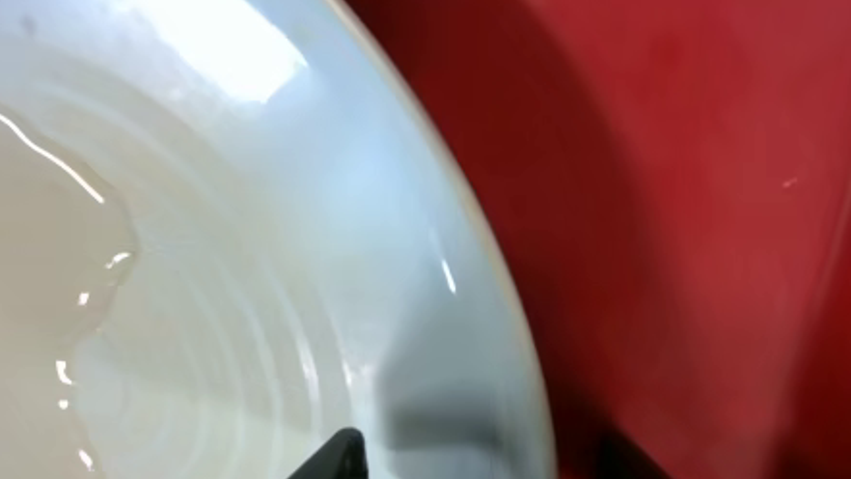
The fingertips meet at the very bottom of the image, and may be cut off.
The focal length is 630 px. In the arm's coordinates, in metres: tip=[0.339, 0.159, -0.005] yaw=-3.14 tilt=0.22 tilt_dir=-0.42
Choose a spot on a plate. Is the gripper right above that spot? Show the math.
Plate: at (190, 282)
Spot straight below the gripper: (483, 452)
Offset right in the picture ≈ -0.049 m
Offset up in the picture ≈ 0.022 m
Picture right, in the arm's axes = (cos(yaw), sin(yaw)) = (cos(-3.14), sin(-3.14)) = (-1.000, -0.002)
Picture up, in the arm's axes = (-sin(yaw), cos(yaw)) = (0.002, -1.000)
Move = offset right · picture right + offset up · picture up = -0.049 · (-1.000, -0.002) + 0.022 · (0.002, -1.000) = (0.049, -0.022) m
Target = tip + move = (0.339, 0.159) + (0.049, -0.022) = (0.388, 0.137) m
Distance to move = √(0.049² + (-0.022)²) = 0.054 m
Lined up (within 0.02 m)? 0.054 ≥ 0.02, so no
